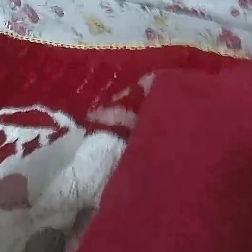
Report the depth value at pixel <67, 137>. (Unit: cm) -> 23.0 cm
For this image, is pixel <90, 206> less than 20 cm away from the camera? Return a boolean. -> true
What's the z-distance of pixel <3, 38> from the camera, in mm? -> 344 mm
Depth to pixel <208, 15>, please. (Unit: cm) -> 25.1 cm
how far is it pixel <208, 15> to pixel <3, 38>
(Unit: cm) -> 24.3 cm
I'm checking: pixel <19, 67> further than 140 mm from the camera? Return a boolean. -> true
